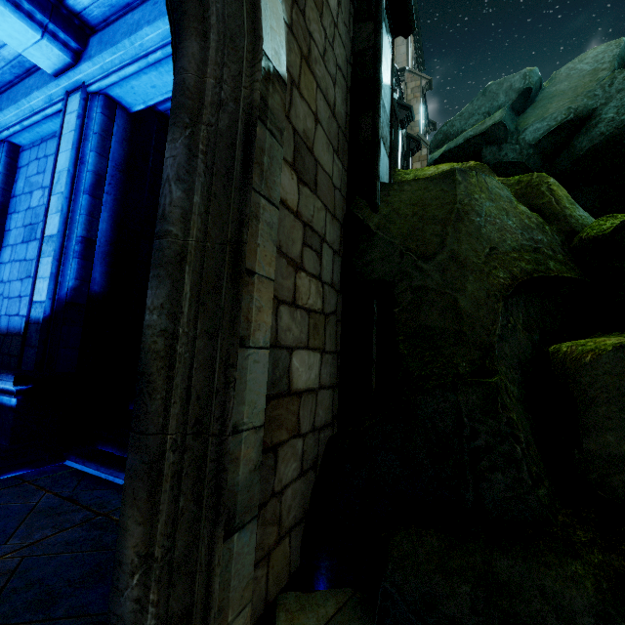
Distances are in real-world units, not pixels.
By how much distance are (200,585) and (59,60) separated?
6.79 meters

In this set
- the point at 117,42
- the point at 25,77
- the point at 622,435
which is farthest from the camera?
the point at 25,77

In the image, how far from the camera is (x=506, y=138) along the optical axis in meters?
11.4

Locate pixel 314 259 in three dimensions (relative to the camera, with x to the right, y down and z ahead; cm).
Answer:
(2, -46, 268)

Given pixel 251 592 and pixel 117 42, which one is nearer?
pixel 251 592

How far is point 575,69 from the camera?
10680 millimetres

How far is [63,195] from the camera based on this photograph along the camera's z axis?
460cm

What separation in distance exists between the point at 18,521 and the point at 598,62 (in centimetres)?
1729

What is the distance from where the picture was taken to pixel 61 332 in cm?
444

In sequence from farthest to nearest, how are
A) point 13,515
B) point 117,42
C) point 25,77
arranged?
point 25,77 → point 117,42 → point 13,515

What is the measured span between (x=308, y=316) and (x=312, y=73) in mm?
2072

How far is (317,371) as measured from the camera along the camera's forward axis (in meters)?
2.71

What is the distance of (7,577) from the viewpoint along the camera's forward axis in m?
2.16

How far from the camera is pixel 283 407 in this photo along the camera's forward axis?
2.18 meters

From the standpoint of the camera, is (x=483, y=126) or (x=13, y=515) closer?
(x=13, y=515)

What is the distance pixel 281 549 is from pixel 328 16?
181 inches

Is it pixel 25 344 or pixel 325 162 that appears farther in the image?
pixel 25 344

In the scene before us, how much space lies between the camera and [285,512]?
2195 mm

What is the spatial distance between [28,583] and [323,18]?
5065 mm

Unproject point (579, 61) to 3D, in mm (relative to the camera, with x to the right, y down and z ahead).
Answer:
(9181, -8644, 10742)

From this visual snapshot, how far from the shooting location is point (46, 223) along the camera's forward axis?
187 inches

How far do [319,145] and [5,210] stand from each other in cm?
705

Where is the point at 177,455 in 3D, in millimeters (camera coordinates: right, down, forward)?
(-632, 669, 1461)
